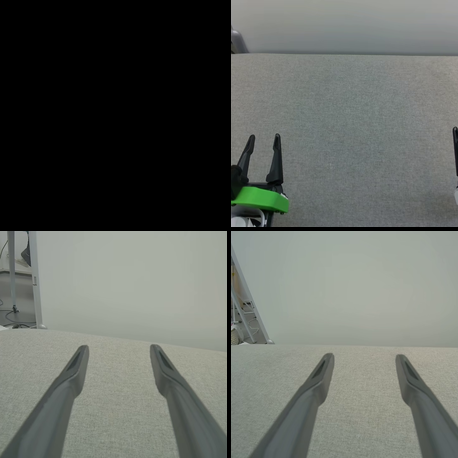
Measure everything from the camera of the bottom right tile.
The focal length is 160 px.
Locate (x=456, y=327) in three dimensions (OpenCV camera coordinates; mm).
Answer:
(373, -58, 481)

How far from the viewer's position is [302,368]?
1.136 feet

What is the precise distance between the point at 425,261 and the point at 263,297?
64.9cm

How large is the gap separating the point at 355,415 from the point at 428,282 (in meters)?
0.441

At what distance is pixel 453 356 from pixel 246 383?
44.7cm

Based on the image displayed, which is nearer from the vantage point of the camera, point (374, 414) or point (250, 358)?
point (374, 414)

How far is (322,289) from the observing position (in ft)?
1.915

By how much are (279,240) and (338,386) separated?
55.9 centimetres

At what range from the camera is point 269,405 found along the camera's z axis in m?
0.267

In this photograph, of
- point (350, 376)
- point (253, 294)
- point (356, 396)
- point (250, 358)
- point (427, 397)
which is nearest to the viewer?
point (427, 397)

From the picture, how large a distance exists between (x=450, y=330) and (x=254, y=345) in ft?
2.116

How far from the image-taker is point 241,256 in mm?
633

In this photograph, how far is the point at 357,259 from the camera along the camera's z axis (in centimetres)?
48.9

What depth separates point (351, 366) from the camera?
321 millimetres

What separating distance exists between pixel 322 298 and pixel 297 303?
11.5 cm

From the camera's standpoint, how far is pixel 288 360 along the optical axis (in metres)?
0.388

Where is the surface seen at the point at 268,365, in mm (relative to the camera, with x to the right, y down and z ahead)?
(-178, 48, 380)

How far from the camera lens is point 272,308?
2.340 feet

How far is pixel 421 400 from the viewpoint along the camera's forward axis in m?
0.069

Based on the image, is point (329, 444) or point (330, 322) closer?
point (329, 444)

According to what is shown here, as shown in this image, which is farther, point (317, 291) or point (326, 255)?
point (317, 291)

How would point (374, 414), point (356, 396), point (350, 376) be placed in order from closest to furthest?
point (374, 414)
point (356, 396)
point (350, 376)

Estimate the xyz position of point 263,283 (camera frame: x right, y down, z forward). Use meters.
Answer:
(-0.330, -0.252, 0.661)
